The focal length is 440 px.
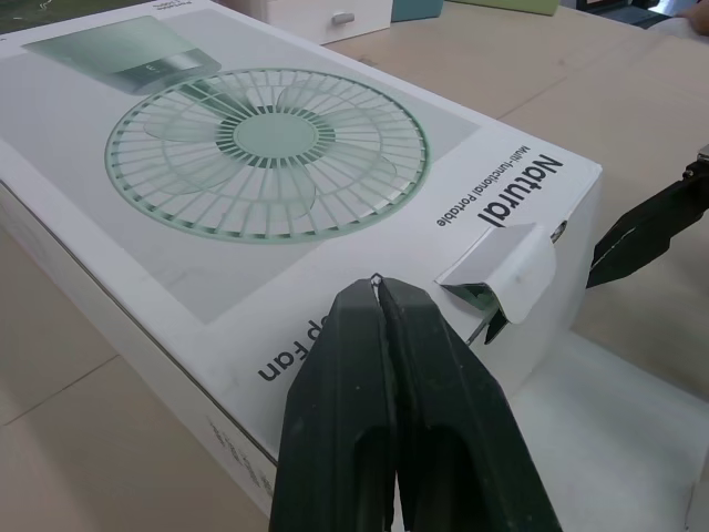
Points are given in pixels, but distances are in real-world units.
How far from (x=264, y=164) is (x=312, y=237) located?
0.119 feet

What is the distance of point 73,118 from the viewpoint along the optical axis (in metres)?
0.149

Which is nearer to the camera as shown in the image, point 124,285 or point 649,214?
point 124,285

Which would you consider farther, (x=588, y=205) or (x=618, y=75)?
(x=618, y=75)

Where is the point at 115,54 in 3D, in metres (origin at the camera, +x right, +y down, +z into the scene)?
(-0.102, -0.092, 0.182)

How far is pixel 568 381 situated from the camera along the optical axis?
205 mm

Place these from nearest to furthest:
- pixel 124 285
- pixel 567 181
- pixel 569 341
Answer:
pixel 124 285 → pixel 567 181 → pixel 569 341

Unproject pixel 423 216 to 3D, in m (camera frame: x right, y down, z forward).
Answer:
(0.021, -0.016, 0.132)

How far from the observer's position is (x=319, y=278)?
0.113m

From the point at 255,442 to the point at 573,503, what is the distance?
145 mm

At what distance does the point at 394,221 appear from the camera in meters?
0.129

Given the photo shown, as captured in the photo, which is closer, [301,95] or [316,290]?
[316,290]

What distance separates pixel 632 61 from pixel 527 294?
22.23 inches

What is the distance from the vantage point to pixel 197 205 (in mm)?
125

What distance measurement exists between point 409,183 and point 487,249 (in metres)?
0.035

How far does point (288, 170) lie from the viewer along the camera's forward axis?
0.458 ft

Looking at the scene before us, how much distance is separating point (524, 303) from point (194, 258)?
0.090 metres

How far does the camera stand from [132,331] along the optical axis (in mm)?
116

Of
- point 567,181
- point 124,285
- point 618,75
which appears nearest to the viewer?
point 124,285

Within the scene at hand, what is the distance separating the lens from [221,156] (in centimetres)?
14.0

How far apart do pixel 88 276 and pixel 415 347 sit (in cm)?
9.3

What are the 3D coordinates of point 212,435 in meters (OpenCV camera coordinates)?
(-0.042, 0.049, 0.127)

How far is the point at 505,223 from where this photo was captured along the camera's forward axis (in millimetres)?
134
